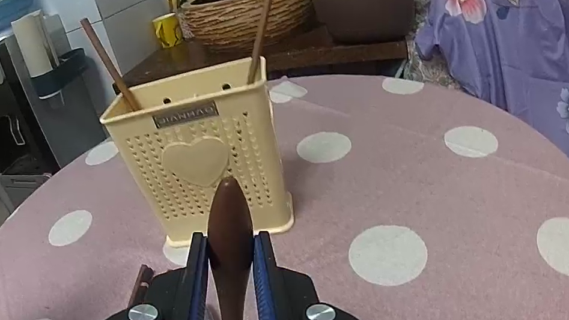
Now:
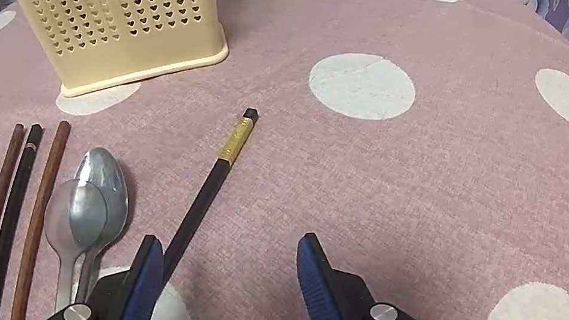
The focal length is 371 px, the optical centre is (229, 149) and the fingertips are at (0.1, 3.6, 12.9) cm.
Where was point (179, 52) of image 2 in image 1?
[256, 224]
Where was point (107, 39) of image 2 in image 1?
[203, 212]
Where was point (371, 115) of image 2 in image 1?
[388, 282]
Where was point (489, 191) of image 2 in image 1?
out of view
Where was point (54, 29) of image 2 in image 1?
[164, 203]
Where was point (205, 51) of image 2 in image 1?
[276, 223]
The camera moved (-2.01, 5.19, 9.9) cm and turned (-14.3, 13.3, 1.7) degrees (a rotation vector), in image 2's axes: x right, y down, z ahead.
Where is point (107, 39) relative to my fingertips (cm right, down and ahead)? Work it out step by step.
Same point in image 1: (203, 212)
Lens distortion: too large to triangulate
Estimated depth ≈ 23.9 cm
Right of the camera ≈ -8.5 cm
Down from the camera ≈ -7.6 cm
Offset = (right, down, depth) - fingertips = (-8.5, -7.6, 23.9) - (0.1, 3.6, 12.9) = (-8.6, -11.2, 11.0) cm
Between the fingers? no
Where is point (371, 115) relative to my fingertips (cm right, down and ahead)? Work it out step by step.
Same point in image 1: (388, 282)
Lens distortion: too large to triangulate
Estimated depth ≈ 20.5 cm
Right of the camera ≈ 8.3 cm
Down from the camera ≈ -2.0 cm
Offset = (right, down, depth) - fingertips = (8.3, -2.0, 20.5) - (0.1, 3.6, 12.9) = (8.2, -5.6, 7.6) cm
Between the fingers? no
